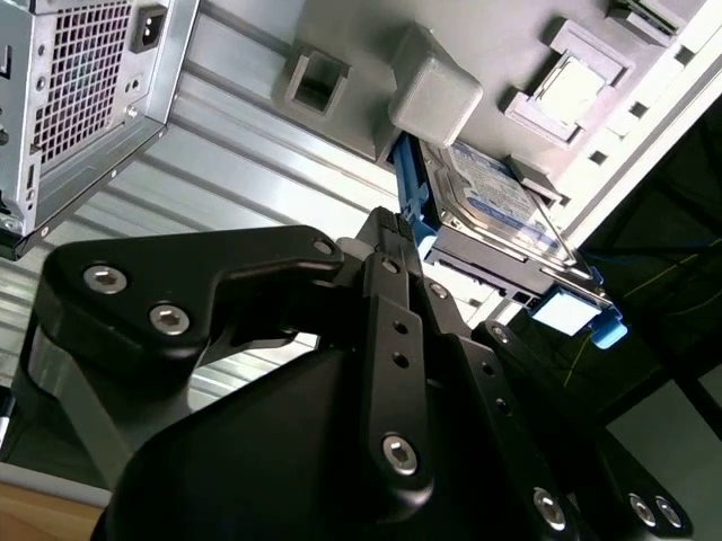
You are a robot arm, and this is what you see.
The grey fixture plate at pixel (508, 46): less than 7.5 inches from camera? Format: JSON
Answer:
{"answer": false}
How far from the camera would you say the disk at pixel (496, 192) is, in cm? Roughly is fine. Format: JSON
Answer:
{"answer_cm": 26}
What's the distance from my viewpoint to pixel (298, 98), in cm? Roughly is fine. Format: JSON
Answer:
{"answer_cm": 27}
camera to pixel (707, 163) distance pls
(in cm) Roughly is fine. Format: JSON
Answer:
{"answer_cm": 116}
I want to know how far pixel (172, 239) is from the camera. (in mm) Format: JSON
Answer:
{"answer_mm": 89}
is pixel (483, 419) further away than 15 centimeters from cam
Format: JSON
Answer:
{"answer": false}
